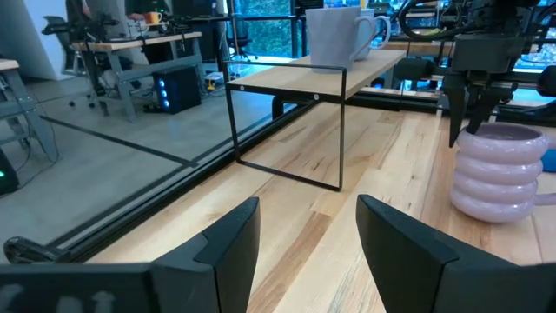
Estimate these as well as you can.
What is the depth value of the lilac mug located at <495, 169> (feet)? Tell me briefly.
About 1.0 feet from the camera.
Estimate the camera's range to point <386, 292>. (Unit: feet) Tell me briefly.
It's 0.3 feet away.
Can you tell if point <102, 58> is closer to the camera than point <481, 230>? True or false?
false
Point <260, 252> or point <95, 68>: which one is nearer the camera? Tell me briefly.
Pretty sure it's point <260, 252>.
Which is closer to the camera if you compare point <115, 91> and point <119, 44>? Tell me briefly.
Point <119, 44> is nearer.
